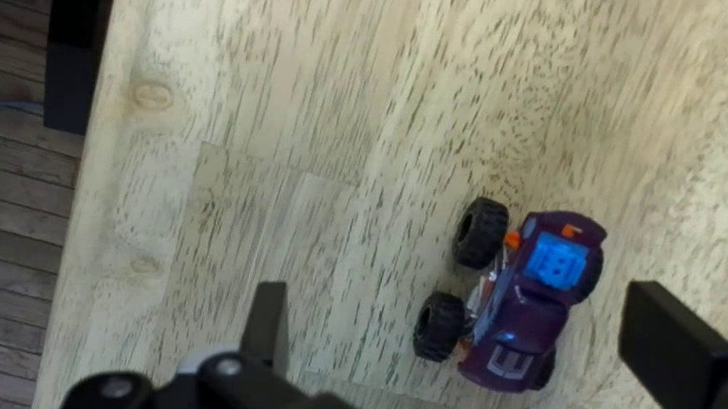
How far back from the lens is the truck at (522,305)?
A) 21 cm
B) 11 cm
A) 21 cm
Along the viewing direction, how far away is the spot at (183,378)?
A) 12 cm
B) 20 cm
A) 12 cm
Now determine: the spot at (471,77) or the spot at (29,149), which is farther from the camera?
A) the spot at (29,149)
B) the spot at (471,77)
A) the spot at (29,149)
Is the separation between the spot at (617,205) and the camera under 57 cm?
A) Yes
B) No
A) Yes
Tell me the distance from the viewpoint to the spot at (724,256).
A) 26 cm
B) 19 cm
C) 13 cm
A) 26 cm
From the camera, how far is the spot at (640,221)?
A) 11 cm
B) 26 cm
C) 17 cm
B) 26 cm
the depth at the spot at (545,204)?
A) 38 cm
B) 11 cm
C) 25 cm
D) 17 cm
C) 25 cm
